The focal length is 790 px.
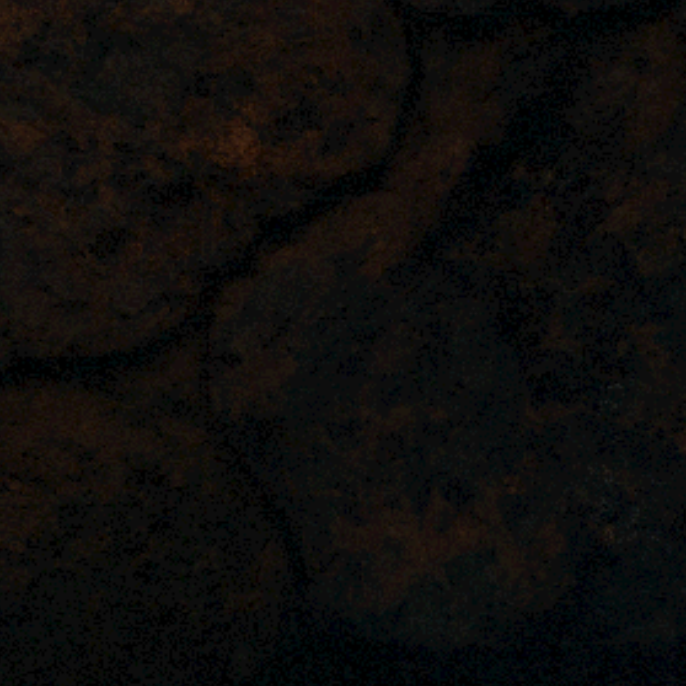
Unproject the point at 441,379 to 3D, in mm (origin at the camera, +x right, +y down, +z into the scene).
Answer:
(389, 163, 3419)

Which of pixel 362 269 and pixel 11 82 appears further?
pixel 362 269

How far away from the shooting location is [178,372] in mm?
2819

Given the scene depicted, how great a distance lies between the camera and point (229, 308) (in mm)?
2897

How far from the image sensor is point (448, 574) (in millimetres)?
3296

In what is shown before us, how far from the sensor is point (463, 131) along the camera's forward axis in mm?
3266

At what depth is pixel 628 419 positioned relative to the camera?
12.0ft

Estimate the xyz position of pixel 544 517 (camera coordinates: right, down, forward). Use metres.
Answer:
(0.84, 0.76, 3.56)

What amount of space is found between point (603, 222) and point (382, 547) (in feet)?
5.41

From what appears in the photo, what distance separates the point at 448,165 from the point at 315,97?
0.77 m

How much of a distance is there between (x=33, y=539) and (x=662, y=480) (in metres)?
2.60

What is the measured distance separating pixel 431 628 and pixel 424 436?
775 millimetres

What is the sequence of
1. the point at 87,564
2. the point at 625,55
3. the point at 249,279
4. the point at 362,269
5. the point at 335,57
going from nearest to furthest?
the point at 87,564 < the point at 335,57 < the point at 249,279 < the point at 362,269 < the point at 625,55

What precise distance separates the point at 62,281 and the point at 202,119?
70cm

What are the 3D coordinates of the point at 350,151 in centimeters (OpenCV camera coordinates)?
(1, -67, 287)

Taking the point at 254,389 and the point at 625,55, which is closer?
the point at 254,389

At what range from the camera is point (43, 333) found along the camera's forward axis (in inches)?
97.5

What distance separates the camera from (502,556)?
345cm

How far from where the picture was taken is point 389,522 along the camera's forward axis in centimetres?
320

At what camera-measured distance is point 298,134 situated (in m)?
2.70

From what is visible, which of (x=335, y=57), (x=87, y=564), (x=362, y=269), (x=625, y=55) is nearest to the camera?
(x=87, y=564)

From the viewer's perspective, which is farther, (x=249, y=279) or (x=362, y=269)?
(x=362, y=269)

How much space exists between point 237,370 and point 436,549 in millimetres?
1118
